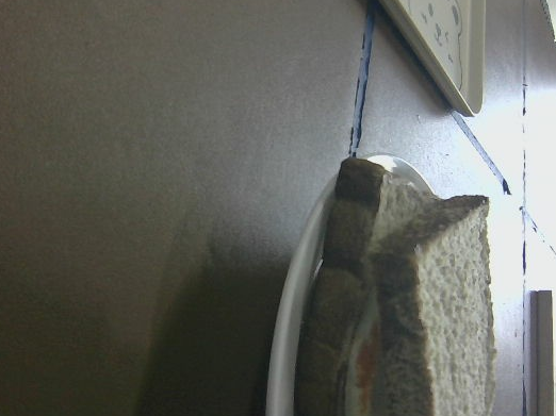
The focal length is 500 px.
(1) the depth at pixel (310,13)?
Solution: 24.2 cm
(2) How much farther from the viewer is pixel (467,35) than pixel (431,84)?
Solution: 7.5 cm
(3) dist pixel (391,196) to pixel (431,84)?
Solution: 24.0 cm
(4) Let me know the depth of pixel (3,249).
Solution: 12.0 cm
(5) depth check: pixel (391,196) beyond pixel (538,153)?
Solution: No
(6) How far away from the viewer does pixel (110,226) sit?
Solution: 14.4 cm
